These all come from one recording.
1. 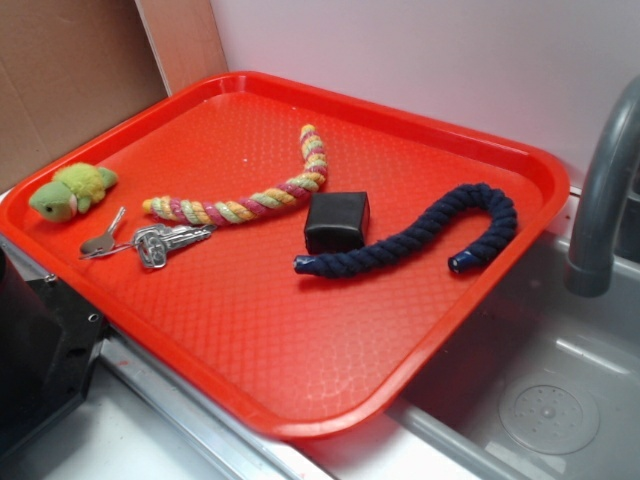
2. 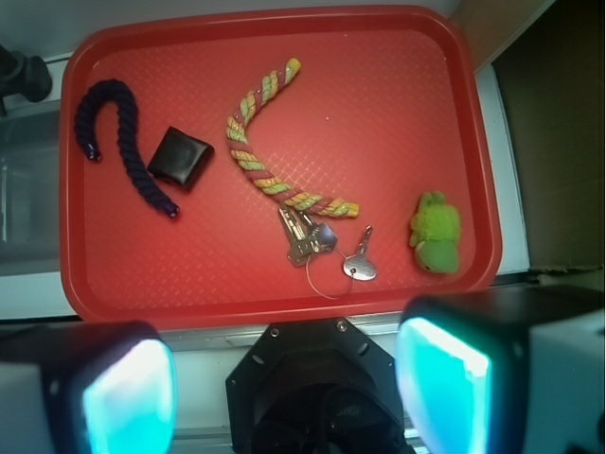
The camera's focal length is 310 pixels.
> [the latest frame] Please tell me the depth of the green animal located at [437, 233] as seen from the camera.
About 29.8 cm
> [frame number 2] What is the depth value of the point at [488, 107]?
About 33.4 cm
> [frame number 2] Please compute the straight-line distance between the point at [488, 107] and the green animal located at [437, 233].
About 16.6 cm
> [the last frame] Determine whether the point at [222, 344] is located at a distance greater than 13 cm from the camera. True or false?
True
